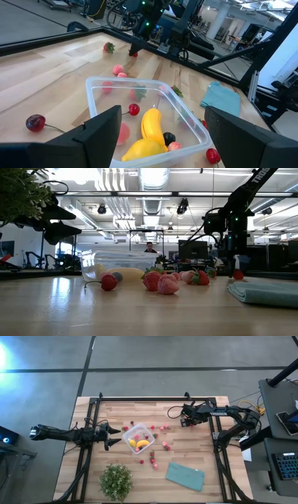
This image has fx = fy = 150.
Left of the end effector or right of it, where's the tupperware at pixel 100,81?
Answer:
left
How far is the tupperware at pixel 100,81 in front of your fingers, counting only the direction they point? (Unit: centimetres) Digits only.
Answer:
15.3
